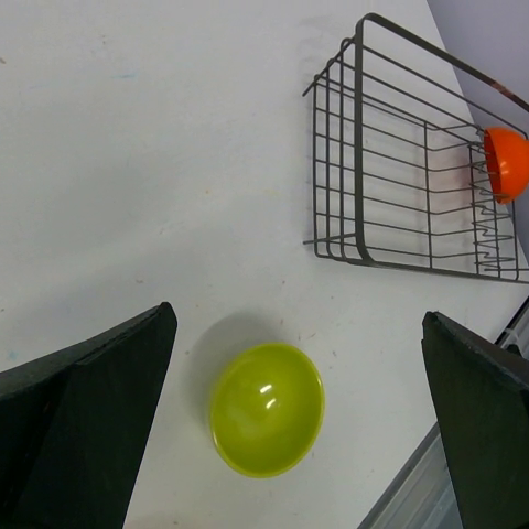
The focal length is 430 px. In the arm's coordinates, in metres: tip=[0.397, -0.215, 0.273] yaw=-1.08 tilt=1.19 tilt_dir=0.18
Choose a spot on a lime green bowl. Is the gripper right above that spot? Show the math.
Lime green bowl: pixel (268, 399)
Spot straight below the gripper: (119, 337)
Offset right in the image ≈ 0.134 m
Offset up in the image ≈ -0.055 m
Image right, in the arm's axes = (cos(yaw), sin(yaw)) = (cos(-1.08), sin(-1.08)) = (0.471, -0.882)
Image up, in the arm's axes = (-sin(yaw), cos(yaw)) = (0.882, 0.471)
Move = offset right * image right + offset up * image up = 0.134 * (0.471, -0.882) + (-0.055) * (0.882, 0.471) = (0.015, -0.144) m
New position = tip + move = (0.397, -0.215) + (0.015, -0.144) = (0.412, -0.359) m
Length of the move = sqrt(0.015^2 + (-0.144)^2) = 0.145 m
Lined up (within 0.02 m)? 0.145 >= 0.02, so no
